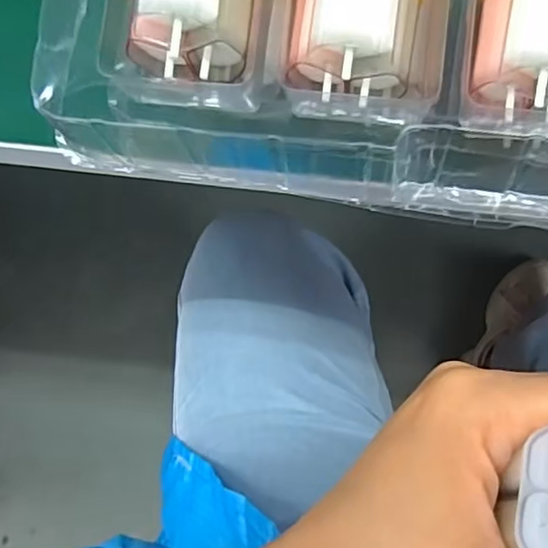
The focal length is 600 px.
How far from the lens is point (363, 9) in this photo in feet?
0.568

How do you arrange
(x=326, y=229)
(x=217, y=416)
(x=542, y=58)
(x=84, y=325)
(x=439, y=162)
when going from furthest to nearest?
(x=84, y=325) → (x=326, y=229) → (x=217, y=416) → (x=439, y=162) → (x=542, y=58)

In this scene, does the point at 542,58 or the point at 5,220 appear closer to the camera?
the point at 542,58

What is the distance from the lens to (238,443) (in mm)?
381

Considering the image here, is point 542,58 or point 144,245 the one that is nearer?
point 542,58

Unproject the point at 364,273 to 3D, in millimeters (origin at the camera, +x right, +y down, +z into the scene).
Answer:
(136, 2, 882)

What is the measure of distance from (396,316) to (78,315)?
1.605ft

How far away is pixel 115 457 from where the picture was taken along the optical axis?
0.928 metres

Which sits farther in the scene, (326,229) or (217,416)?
(326,229)

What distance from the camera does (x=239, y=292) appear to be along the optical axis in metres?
0.438

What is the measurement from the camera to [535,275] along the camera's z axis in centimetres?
84.6

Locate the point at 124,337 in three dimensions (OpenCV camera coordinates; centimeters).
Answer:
(-23.1, 10.3, 95.5)

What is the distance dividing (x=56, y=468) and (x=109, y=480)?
8.0cm

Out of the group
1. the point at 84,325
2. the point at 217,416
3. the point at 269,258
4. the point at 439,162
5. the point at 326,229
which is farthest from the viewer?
the point at 84,325

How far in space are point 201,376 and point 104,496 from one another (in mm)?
607

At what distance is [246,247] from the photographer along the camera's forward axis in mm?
463

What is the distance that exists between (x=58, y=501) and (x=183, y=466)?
0.619 m

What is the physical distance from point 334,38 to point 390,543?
0.136 m

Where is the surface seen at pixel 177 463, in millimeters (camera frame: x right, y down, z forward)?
(-63, 127, 393)

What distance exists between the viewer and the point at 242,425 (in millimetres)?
386

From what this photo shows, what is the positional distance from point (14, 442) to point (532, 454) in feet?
2.979

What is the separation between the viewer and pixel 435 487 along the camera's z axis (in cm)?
14.3

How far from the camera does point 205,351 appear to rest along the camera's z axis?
41.8 centimetres
